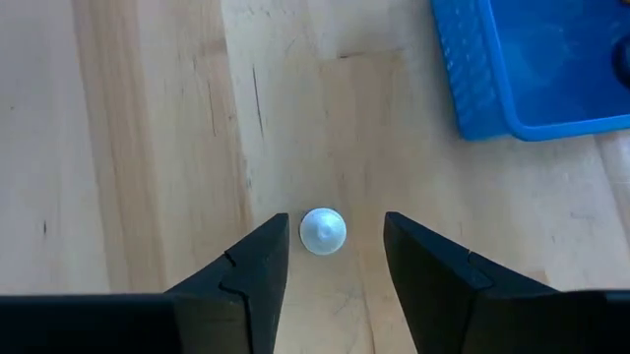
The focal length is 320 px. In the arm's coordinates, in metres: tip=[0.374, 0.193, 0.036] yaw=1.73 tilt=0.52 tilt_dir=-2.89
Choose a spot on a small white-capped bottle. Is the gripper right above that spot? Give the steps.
Small white-capped bottle: at (322, 231)
Going straight down, the gripper lands at: (343, 230)
Error right in the picture: about -0.008 m
Error up in the picture: about 0.000 m
Picture right, in the arm's axes = (cos(yaw), sin(yaw)) = (cos(1.73), sin(1.73)) = (-0.159, 0.987)
Picture up, in the arm's axes = (-sin(yaw), cos(yaw)) = (-0.987, -0.159)
Move = error right * picture right + error up * picture up = -0.008 * (-0.159, 0.987) + 0.000 * (-0.987, -0.159) = (0.001, -0.008) m
Target = tip + move = (0.374, 0.193) + (0.001, -0.008) = (0.375, 0.185) m
Distance to move = sqrt(0.001^2 + (-0.008)^2) = 0.008 m
Lined up (within 0.02 m)? 0.008 < 0.02, so yes
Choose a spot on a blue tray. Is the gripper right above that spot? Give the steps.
Blue tray: at (533, 68)
Going straight down, the gripper lands at: (343, 230)
Error right in the picture: about 0.102 m
Error up in the picture: about 0.084 m
Picture right, in the arm's axes = (cos(yaw), sin(yaw)) = (cos(1.73), sin(1.73)) = (-0.159, 0.987)
Picture up, in the arm's axes = (-sin(yaw), cos(yaw)) = (-0.987, -0.159)
Move = error right * picture right + error up * picture up = 0.102 * (-0.159, 0.987) + 0.084 * (-0.987, -0.159) = (-0.099, 0.087) m
Target = tip + move = (0.374, 0.193) + (-0.099, 0.087) = (0.275, 0.280) m
Distance to move = sqrt((-0.099)^2 + 0.087^2) = 0.132 m
Lined up (within 0.02 m)? 0.132 >= 0.02, so no
